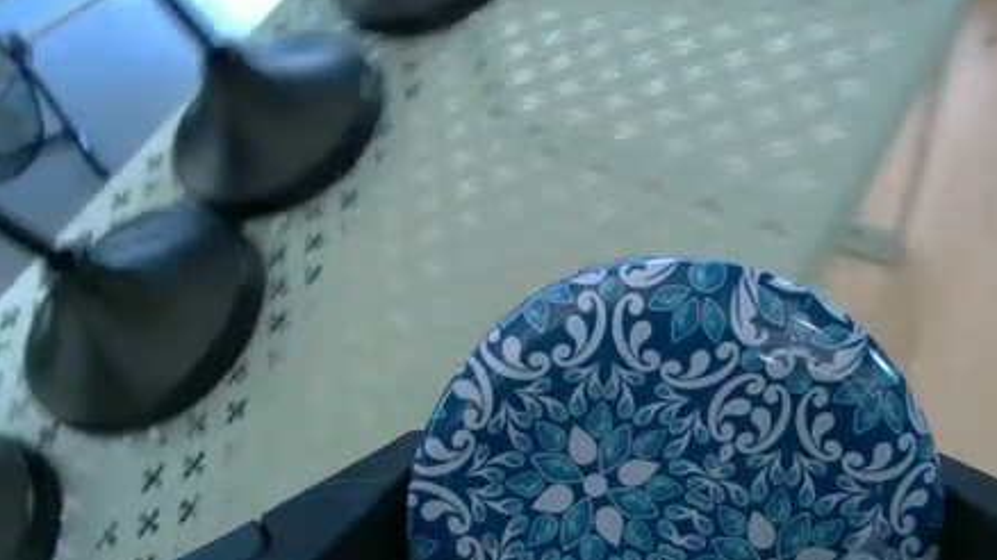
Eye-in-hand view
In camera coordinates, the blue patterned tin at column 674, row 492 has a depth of 82 mm.
